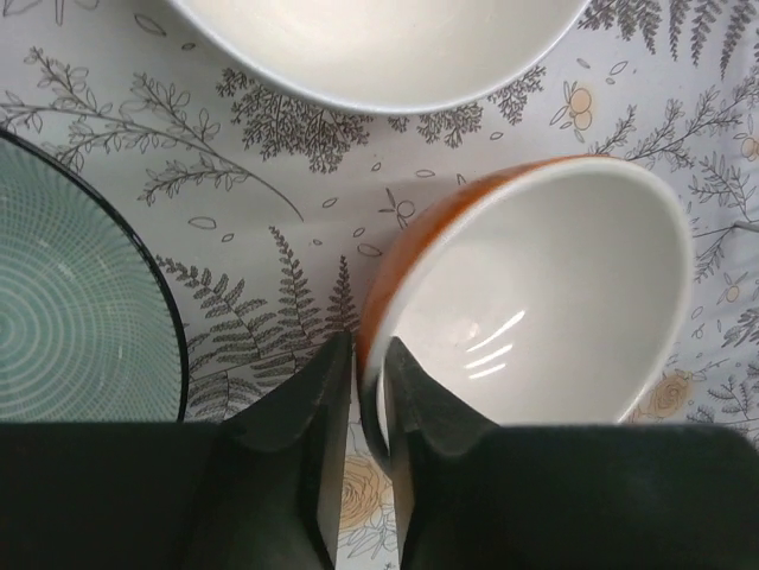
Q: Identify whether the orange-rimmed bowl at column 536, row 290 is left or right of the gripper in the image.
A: Right.
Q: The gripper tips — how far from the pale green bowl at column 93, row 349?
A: It measures 3.4 inches.
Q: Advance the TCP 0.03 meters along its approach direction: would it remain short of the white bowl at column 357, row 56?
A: Yes.
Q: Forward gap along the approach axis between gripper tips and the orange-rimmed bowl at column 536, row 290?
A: The orange-rimmed bowl at column 536, row 290: 1.4 inches.
